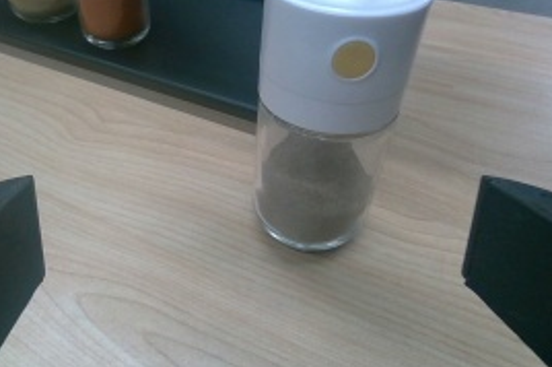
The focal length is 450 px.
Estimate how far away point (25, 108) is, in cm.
33.0
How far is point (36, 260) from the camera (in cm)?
8.8
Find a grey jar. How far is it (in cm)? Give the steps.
Location: (320, 108)
Endpoints: (260, 79), (394, 120)
Size in the image = √((394 − 260)² + (120 − 79)²) = 140 px
Physical size ≈ 5.4 cm
Distance = focal length × physical size ÷ size in the image = 450 × 5.4 ÷ 140 = 17.4 cm
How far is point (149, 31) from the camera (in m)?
0.403
